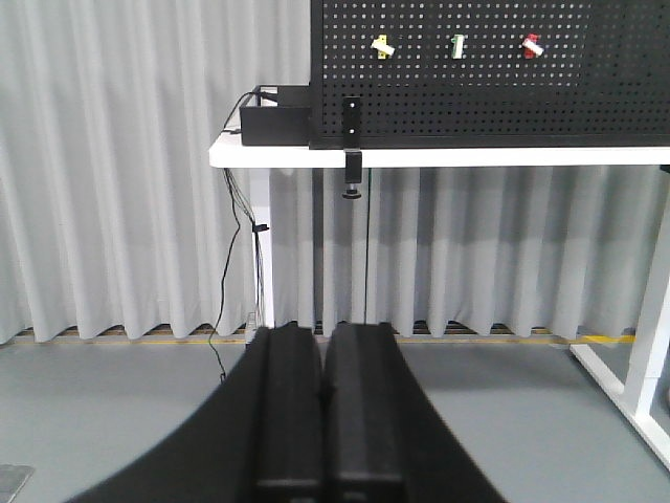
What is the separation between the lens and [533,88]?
917 mm

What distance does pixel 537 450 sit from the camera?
140.5 cm

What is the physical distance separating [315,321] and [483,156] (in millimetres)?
1076

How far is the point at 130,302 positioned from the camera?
181.6cm

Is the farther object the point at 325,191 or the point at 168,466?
the point at 325,191

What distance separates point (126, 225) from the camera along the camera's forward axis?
1.742m

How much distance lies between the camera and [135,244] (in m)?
1.774

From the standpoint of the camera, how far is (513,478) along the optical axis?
4.316ft

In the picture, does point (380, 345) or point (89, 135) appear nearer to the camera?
point (380, 345)

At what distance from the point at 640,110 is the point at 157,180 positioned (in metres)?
1.332

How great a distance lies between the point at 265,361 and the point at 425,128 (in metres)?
0.881

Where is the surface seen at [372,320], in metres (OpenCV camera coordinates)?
(0.170, 0.316, 1.799)

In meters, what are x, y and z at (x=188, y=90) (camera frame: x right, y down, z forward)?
(-0.420, -0.434, 1.614)

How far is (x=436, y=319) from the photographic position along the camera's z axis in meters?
1.844

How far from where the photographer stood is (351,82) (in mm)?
905

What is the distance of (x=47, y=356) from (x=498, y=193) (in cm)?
162.2

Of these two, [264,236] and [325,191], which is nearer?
[264,236]

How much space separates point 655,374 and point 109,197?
1.707m

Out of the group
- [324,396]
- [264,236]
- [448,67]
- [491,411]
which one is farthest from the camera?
[491,411]

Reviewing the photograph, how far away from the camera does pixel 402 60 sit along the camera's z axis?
0.893 meters

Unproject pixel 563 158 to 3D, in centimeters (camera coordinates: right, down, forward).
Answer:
(43.6, -12.9, 94.0)

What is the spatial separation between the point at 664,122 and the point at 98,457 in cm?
151.0

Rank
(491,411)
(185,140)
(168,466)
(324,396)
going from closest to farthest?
1. (168,466)
2. (324,396)
3. (491,411)
4. (185,140)
